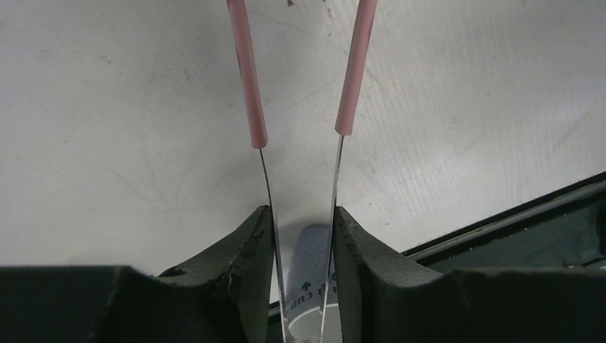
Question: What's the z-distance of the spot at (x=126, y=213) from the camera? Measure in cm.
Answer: ~25.0 cm.

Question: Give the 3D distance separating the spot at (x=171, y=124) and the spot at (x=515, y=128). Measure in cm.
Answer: ~25.2 cm.

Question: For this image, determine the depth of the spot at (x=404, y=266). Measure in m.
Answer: ~0.077 m.

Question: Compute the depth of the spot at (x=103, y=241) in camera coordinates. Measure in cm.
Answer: ~26.3 cm.

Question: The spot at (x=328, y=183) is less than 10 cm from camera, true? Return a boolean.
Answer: False

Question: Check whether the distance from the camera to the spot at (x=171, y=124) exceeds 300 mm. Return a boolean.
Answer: False

